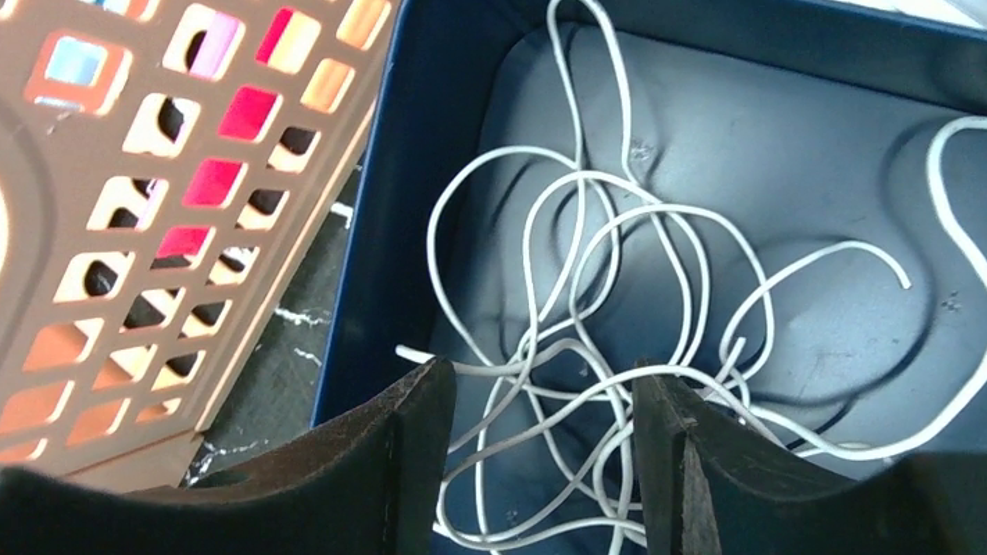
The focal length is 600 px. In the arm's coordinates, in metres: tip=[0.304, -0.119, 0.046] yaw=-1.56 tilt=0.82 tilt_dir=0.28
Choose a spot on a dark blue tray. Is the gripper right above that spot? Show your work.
Dark blue tray: at (399, 169)
Spot straight below the gripper: (570, 352)
Error right in the picture ≈ -0.029 m
Error up in the picture ≈ 0.049 m
Picture right, in the arm's axes = (cos(yaw), sin(yaw)) = (cos(-1.56), sin(-1.56)) = (0.011, -1.000)
Picture up, in the arm's axes = (-sin(yaw), cos(yaw)) = (1.000, 0.011)
Move = error right × picture right + error up × picture up = -0.029 × (0.011, -1.000) + 0.049 × (1.000, 0.011) = (0.049, 0.030) m
Goal = tip + move = (0.304, -0.119) + (0.049, 0.030) = (0.353, -0.089) m
Distance to move = √(0.049² + 0.030²) = 0.057 m
Lined up (within 0.02 m)? 0.057 ≥ 0.02, so no
